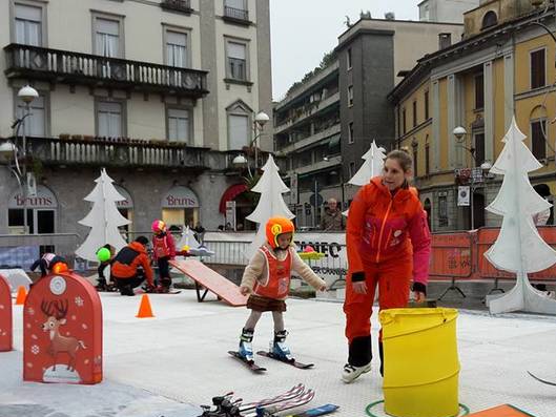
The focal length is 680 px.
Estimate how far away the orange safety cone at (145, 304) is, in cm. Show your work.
Edges: (145, 293), (145, 318)
Physical size ≈ 39.4 cm
Size in the image = 318 - 293 = 25 px
Distance = focal length * physical size / size in the image = 680 * 39.4 / 25 = 1071.7 cm
